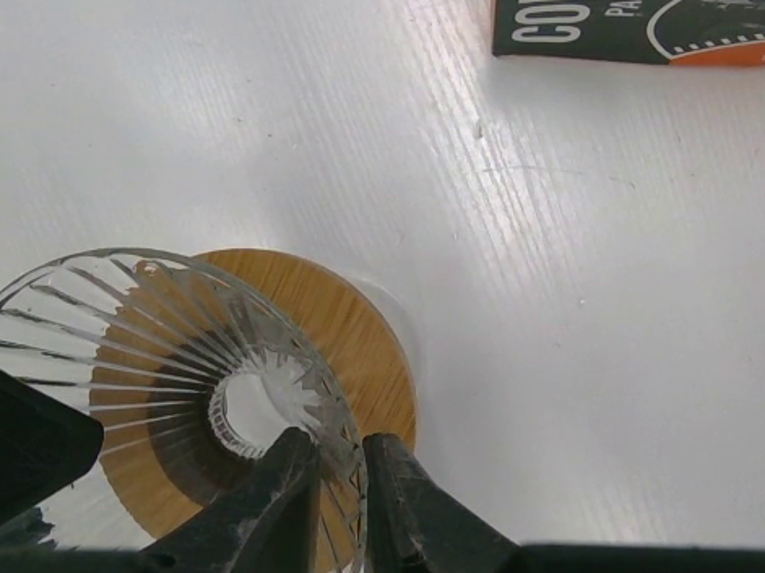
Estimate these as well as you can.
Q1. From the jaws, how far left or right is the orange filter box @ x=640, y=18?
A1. 10.9 cm right

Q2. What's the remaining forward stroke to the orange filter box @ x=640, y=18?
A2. 16.7 cm

